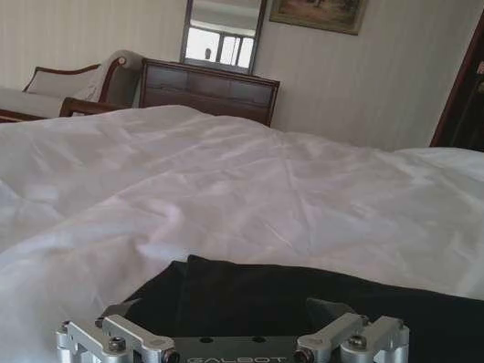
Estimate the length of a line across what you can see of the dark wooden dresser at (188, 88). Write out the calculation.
Physical span ≈ 113.7 cm
Edges: (141, 82), (275, 101)
Span in pixels = sqrt((275 - 141)^2 + (101 - 82)^2) = 135 px
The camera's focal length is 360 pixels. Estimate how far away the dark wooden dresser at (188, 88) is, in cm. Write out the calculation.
Depth = focal length * physical span / span in pixels = 360 * 113.7 / 135 = 303.2 cm
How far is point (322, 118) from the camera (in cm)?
342.7
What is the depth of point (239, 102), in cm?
301.5
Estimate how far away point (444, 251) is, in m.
0.42
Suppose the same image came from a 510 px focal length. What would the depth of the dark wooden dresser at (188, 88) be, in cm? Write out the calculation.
Depth = focal length * physical span / span in pixels = 510 * 113.7 / 135 = 429.5 cm
